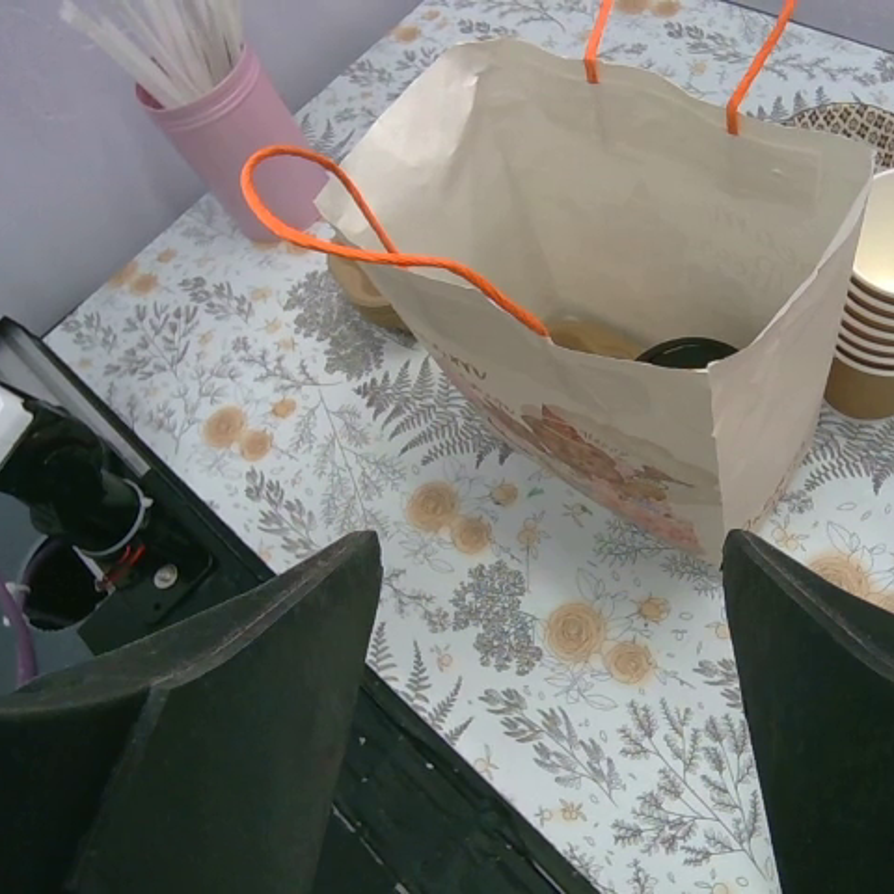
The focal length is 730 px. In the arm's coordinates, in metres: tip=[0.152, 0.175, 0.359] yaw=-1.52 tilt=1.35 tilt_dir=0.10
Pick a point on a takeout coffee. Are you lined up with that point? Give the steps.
Takeout coffee: at (686, 351)
Going straight down, the gripper lands at: (668, 740)
Error right in the picture ≈ 0.032 m
Error up in the picture ≈ 0.200 m
Picture right, in the arm's axes = (cos(yaw), sin(yaw)) = (cos(-1.52), sin(-1.52)) = (0.051, -0.999)
Picture up, in the arm's axes = (-sin(yaw), cos(yaw)) = (0.999, 0.051)
Move = error right · picture right + error up · picture up = 0.032 · (0.051, -0.999) + 0.200 · (0.999, 0.051) = (0.201, -0.022) m
New position = tip + move = (0.152, 0.175) + (0.201, -0.022) = (0.353, 0.153) m
Distance to move = √(0.201² + (-0.022)²) = 0.202 m
Lined up (within 0.02 m)? 0.202 ≥ 0.02, so no
